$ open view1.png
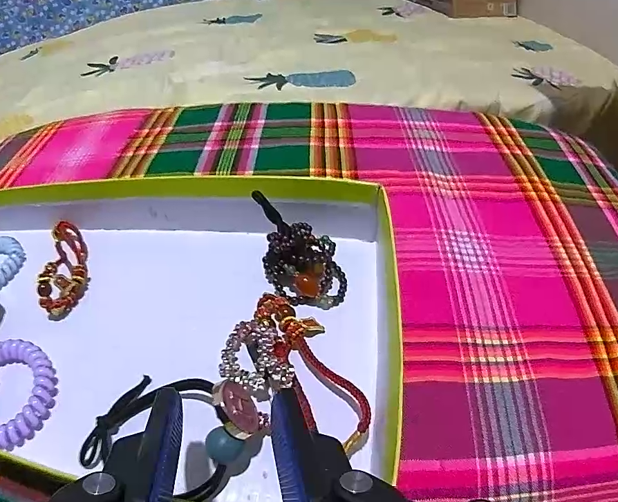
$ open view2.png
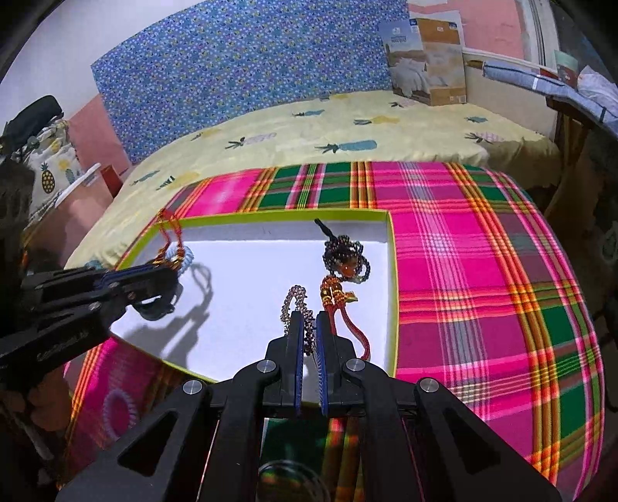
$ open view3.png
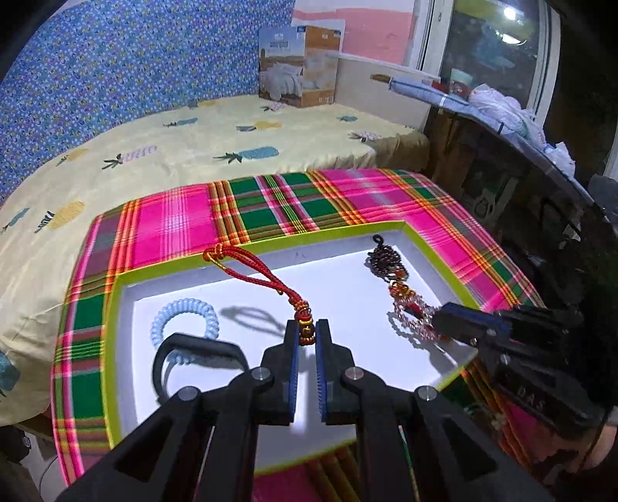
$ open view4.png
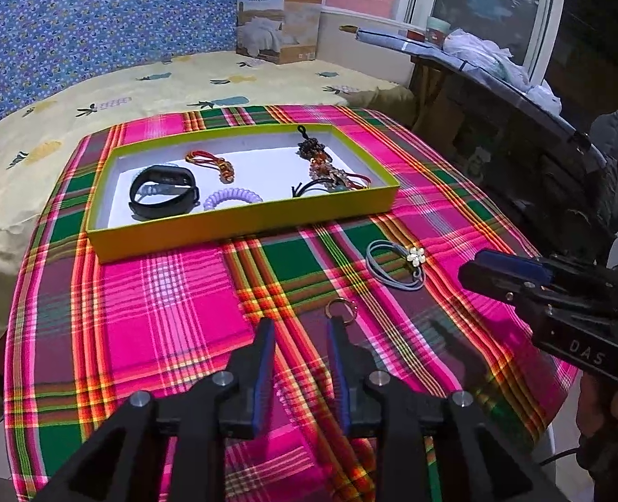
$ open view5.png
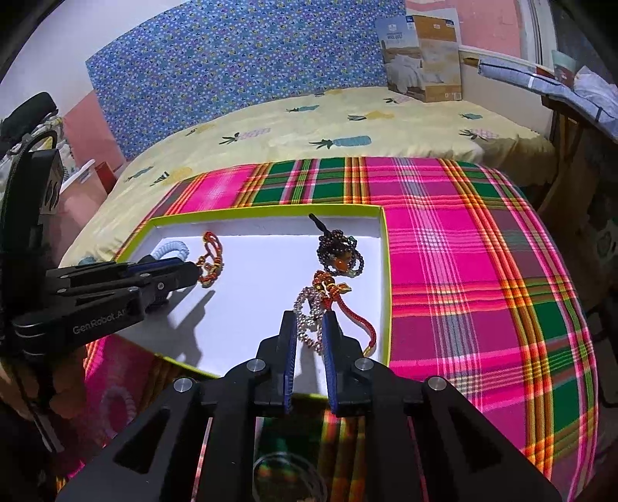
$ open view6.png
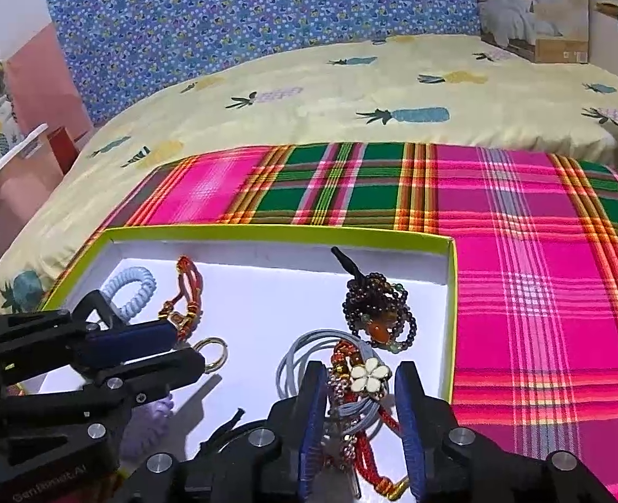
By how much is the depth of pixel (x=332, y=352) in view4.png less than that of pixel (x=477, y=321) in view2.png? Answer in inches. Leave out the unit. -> 1.4
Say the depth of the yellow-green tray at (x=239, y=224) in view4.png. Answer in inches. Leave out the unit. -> 8.1
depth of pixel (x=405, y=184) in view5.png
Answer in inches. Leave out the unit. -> 10.3
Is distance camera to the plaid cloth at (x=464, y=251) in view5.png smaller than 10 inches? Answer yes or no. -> Yes.
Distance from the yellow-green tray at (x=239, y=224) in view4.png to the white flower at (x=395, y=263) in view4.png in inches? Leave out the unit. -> 5.2
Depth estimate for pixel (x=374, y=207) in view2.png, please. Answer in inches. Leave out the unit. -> 9.6
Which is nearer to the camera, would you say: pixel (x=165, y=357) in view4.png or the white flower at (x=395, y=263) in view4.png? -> pixel (x=165, y=357) in view4.png
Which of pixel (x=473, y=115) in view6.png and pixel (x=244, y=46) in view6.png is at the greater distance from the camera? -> pixel (x=244, y=46) in view6.png
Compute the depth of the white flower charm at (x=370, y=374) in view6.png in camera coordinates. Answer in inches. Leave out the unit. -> 5.4
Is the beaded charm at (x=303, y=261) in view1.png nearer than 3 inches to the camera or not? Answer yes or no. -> No.
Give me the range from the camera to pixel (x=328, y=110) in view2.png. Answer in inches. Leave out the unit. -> 38.4
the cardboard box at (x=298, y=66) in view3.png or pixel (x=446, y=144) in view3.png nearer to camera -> pixel (x=446, y=144) in view3.png
